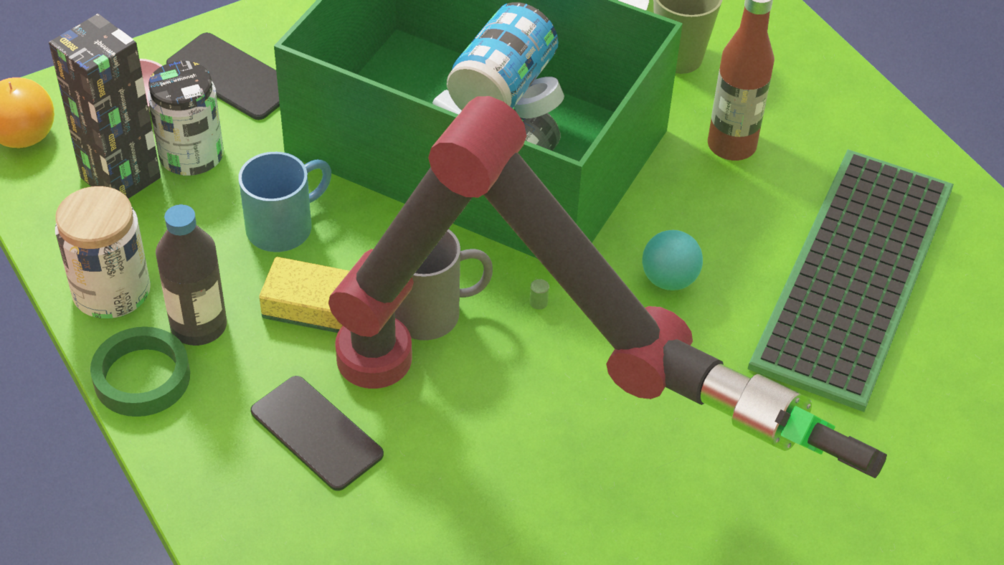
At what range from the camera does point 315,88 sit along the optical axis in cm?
187.8

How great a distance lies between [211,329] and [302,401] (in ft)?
0.435

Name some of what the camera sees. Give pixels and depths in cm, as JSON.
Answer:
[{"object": "box", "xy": [106, 106], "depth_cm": 182.1}]

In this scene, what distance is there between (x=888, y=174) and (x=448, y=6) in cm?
56.7

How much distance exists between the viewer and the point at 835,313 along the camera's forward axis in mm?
1837

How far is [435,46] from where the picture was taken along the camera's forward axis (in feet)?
6.943

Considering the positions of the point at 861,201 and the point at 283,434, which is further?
the point at 861,201

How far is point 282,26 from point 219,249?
1.245ft

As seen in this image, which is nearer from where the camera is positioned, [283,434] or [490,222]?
[283,434]

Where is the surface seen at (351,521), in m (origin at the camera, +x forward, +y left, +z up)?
(1.665, 0.149, -0.237)

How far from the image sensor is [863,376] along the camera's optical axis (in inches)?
70.04

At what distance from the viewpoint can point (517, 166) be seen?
1469mm

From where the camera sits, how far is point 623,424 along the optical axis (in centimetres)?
175.1

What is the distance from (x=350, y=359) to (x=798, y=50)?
2.485ft

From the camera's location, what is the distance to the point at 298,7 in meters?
2.162

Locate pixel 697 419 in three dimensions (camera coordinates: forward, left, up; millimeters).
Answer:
(1758, -204, -144)

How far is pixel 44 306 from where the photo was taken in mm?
1831

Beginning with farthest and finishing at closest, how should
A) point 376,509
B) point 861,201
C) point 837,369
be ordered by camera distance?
point 861,201 → point 837,369 → point 376,509
